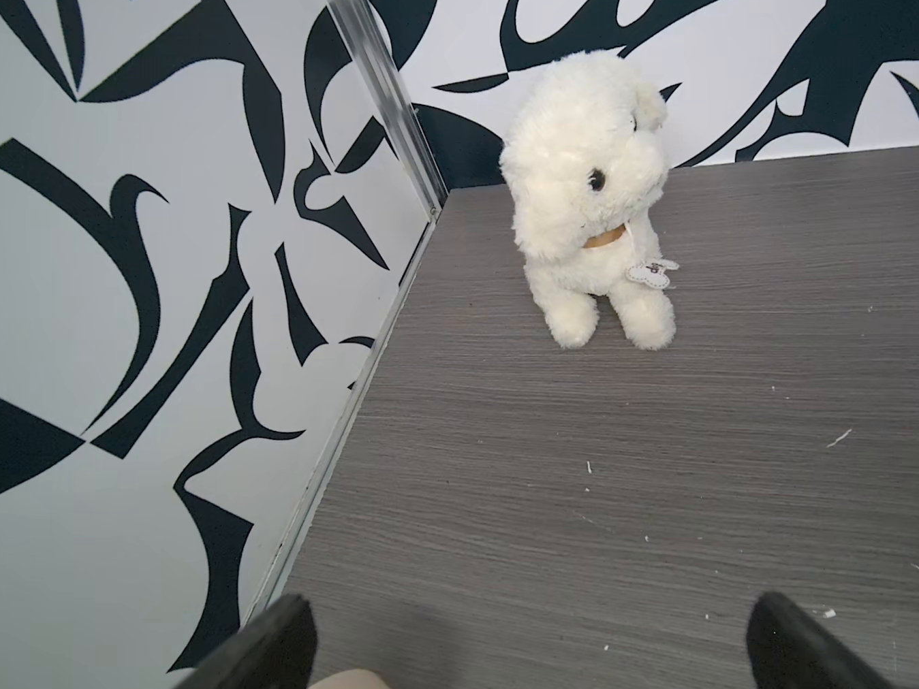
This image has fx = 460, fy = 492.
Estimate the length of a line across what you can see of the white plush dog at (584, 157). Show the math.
Physical size: about 21.3 cm
Edge pixels: (578, 54), (595, 327)
Size in the image = sqrt((595 - 578)^2 + (327 - 54)^2) = 274 px
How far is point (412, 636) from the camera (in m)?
0.334
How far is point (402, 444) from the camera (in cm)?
43.4
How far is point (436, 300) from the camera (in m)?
0.539
